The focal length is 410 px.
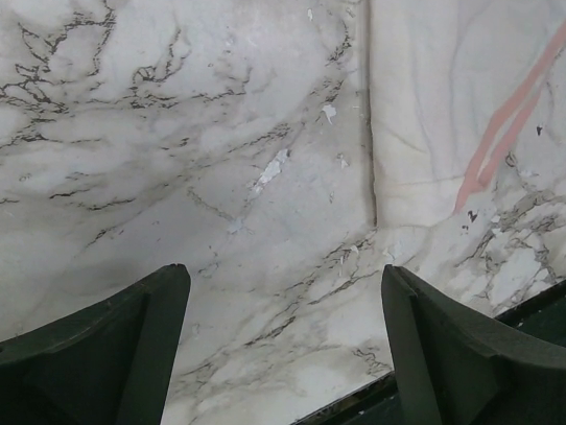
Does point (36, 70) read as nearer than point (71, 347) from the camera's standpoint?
No

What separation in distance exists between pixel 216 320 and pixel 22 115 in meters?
0.12

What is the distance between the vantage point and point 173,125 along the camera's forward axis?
170 millimetres

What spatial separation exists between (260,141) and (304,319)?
10.1 cm

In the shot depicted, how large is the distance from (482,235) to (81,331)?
0.26 meters

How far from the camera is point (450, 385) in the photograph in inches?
3.18

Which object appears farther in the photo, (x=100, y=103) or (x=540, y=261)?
(x=540, y=261)

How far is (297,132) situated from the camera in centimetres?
19.5

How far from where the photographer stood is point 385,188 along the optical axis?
0.21 metres

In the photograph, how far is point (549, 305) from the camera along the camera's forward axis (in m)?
0.34

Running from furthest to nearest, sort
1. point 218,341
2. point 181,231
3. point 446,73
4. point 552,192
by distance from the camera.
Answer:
point 552,192, point 446,73, point 218,341, point 181,231

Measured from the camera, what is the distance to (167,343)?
12.8 cm

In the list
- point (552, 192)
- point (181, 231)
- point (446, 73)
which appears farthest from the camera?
point (552, 192)

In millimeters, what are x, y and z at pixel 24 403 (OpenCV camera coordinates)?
(-39, 29, 63)

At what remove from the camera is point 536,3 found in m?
0.24

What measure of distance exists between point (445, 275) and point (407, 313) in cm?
17.4

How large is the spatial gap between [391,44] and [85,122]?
0.482 feet

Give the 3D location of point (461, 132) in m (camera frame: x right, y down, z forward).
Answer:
(0.107, -0.048, 0.242)

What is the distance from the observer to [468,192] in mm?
258

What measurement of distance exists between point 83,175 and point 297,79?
0.10 meters

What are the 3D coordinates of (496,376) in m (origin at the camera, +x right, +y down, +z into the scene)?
(0.033, 0.026, 0.061)

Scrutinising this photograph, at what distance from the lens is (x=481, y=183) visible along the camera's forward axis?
26.2cm

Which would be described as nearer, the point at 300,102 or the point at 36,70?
the point at 36,70
